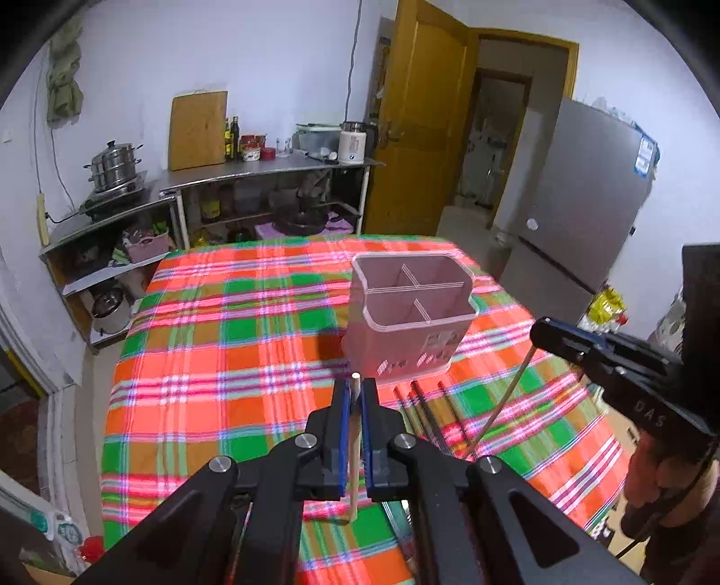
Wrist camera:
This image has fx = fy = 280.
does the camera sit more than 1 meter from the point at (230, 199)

yes

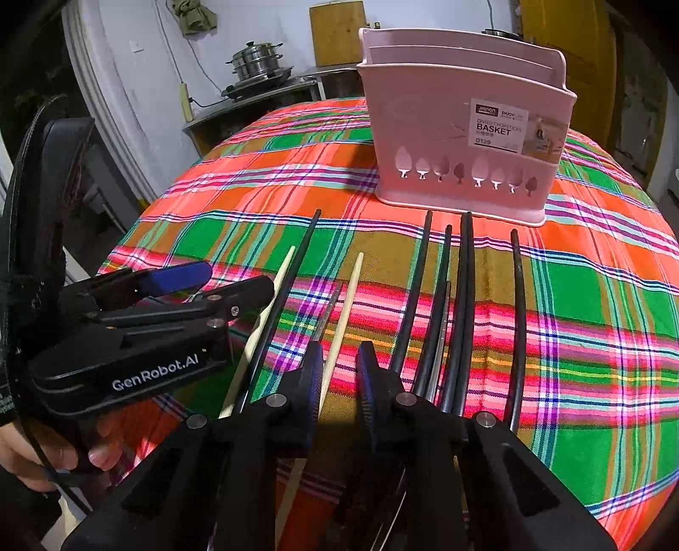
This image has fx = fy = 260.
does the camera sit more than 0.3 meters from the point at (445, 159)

no

